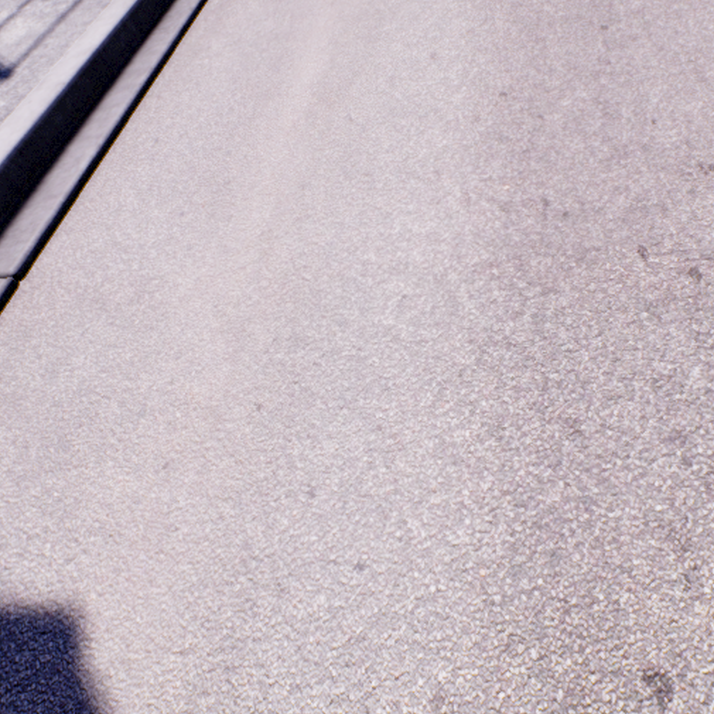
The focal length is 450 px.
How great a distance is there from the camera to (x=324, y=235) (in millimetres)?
2198

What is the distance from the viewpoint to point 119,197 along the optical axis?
2.84 metres

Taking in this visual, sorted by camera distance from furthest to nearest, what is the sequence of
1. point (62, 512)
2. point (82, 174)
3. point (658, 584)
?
point (82, 174), point (62, 512), point (658, 584)

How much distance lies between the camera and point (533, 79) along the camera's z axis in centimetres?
241

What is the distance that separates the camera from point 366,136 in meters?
2.52

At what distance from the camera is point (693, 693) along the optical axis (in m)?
1.09

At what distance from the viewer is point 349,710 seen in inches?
49.1

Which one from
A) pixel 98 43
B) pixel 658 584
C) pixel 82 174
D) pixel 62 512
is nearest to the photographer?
pixel 658 584

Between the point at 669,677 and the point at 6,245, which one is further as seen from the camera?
the point at 6,245

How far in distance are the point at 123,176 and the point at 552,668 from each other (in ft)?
11.0

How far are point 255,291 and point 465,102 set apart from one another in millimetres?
1593

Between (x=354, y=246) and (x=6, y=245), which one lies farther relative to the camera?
(x=6, y=245)

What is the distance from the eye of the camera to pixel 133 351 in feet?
6.95

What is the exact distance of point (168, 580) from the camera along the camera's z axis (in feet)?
5.06

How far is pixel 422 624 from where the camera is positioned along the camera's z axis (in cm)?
130

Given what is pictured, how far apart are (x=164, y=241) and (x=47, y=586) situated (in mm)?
1681

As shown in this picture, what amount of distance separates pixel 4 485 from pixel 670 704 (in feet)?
7.74

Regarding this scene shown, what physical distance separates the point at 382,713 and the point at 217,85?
149 inches

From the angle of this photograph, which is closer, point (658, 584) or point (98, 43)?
point (658, 584)

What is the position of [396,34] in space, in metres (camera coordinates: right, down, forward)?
(0.28, -2.24, 3.04)

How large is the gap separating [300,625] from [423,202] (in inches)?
70.2

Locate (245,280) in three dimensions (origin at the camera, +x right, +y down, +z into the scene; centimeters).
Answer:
(-54, -37, 217)

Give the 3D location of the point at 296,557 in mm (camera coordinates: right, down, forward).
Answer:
(-193, 637, 1476)
